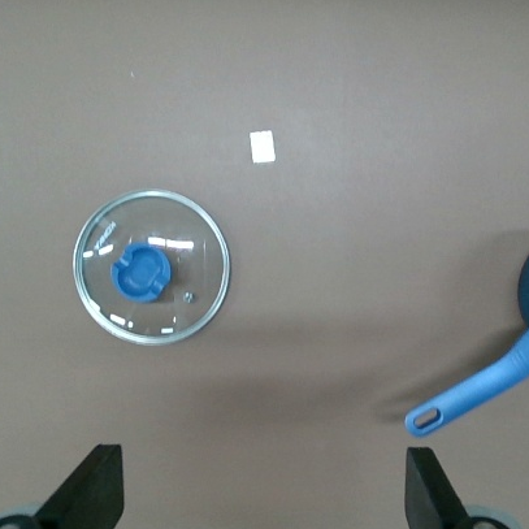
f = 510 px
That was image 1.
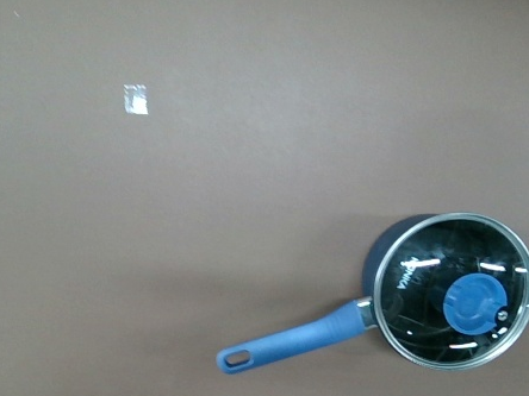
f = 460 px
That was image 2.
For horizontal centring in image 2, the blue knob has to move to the left.
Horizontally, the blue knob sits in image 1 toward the left.
